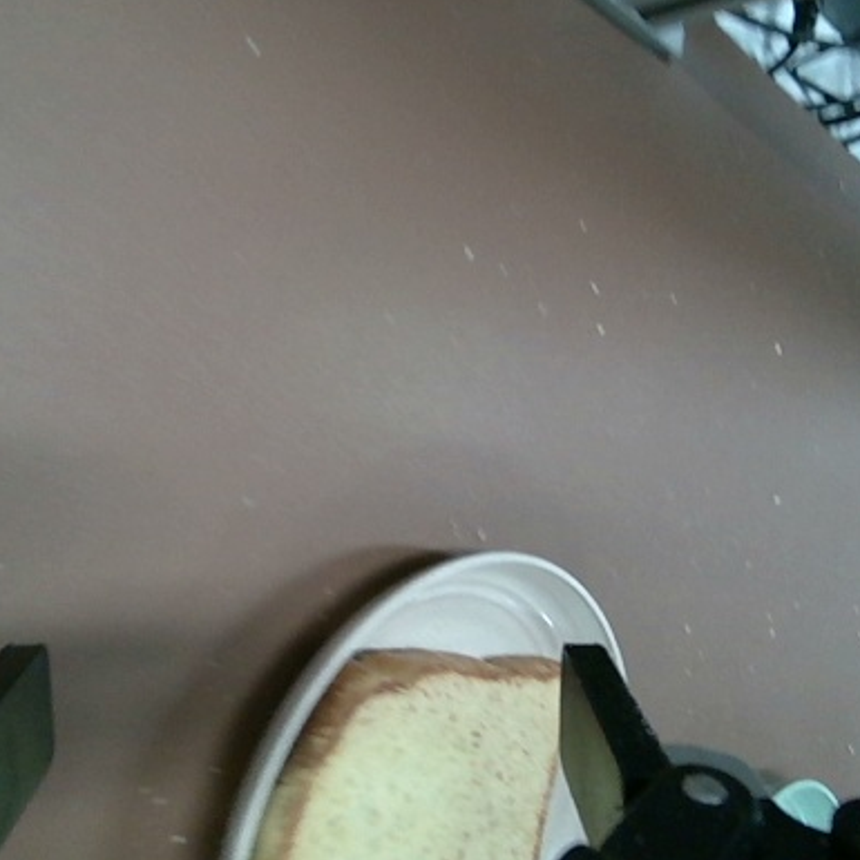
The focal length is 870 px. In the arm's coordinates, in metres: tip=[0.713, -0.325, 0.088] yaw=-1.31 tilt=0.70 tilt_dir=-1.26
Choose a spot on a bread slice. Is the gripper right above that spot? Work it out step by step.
Bread slice: at (423, 760)
Going straight down, the gripper lands at: (103, 553)
Gap right in the image ≈ 0.095 m
Gap up in the image ≈ -0.084 m
Image right, in the arm's axes = (cos(yaw), sin(yaw)) = (cos(-1.31), sin(-1.31)) = (0.258, -0.966)
Image up, in the arm's axes = (-sin(yaw), cos(yaw)) = (0.966, 0.258)
Move = gap right × image right + gap up × image up = 0.095 × (0.258, -0.966) + (-0.084) × (0.966, 0.258) = (-0.057, -0.113) m
Target = tip + move = (0.713, -0.325) + (-0.057, -0.113) = (0.656, -0.438) m
Length of the move = √((-0.057)² + (-0.113)²) = 0.127 m
Lined up (within 0.02 m)? 0.127 ≥ 0.02, so no
